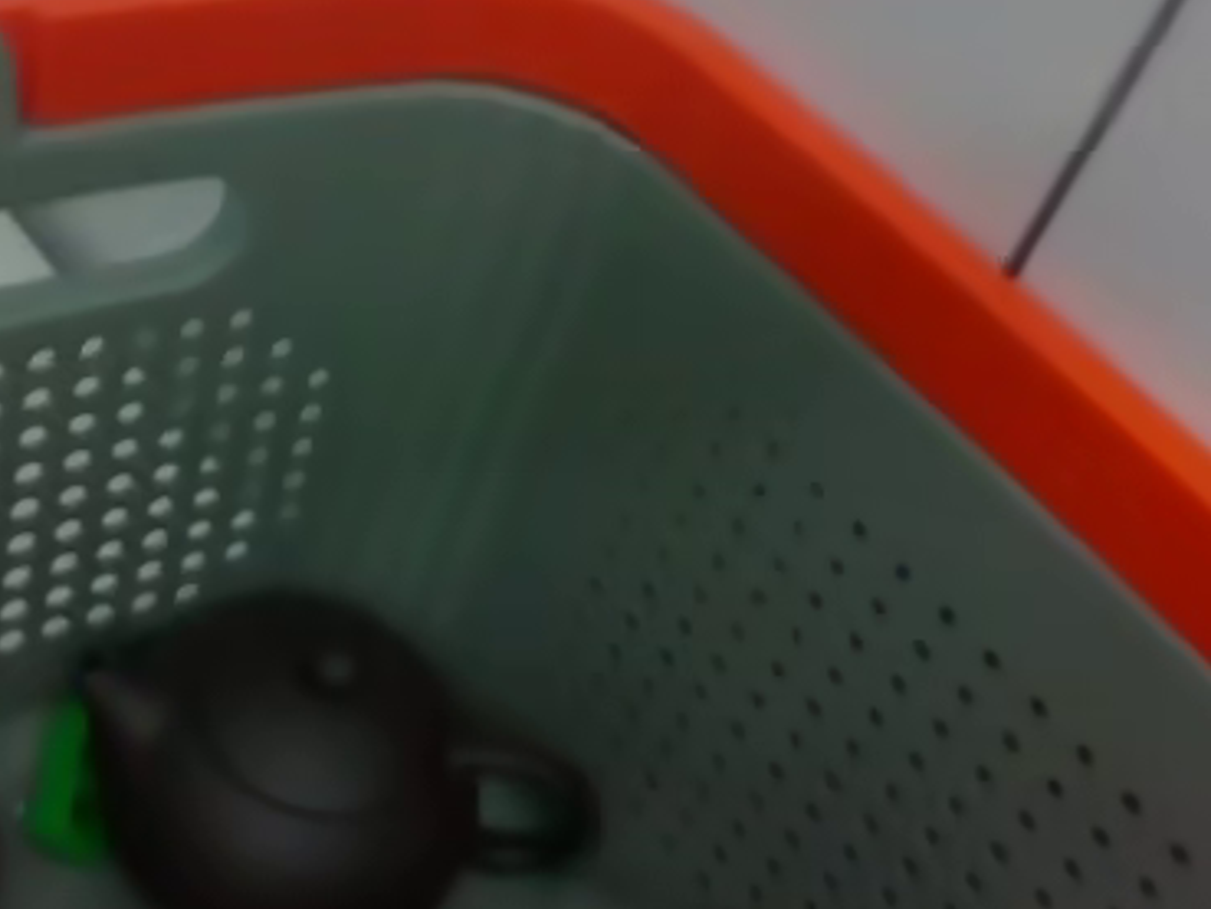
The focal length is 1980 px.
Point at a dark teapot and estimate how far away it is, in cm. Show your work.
Pixel: (293, 776)
Edge pixels: (123, 862), (451, 703)
Size in pixels = √((451 - 123)² + (862 - 703)²) = 365 px
True size ≈ 7.6 cm
Distance from the camera = focal length × true size / size in pixels = 1980 × 7.6 / 365 = 41.2 cm
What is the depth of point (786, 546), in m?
0.364
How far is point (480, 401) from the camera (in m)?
0.403
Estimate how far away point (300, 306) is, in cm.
37.5
